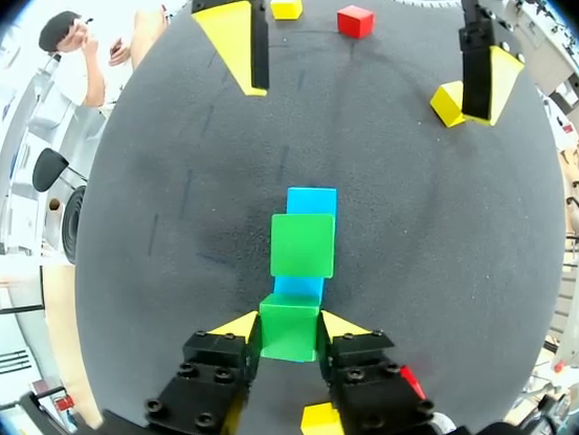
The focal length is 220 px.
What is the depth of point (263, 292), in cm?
16.7
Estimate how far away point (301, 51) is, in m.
0.178
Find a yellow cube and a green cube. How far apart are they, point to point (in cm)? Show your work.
Yellow cube: at (447, 100), depth ~ 12.6 cm
Green cube: at (303, 237), depth ~ 10.7 cm
Gap in the image plane ~ 17.2 cm
Depth gap = 12.6 - 10.7 = 1.9 cm
Straight-line distance = sqrt(gap in the image plane**2 + depth gap**2) = sqrt(17.2**2 + 1.9**2) = 17.3 cm
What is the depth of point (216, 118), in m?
0.186
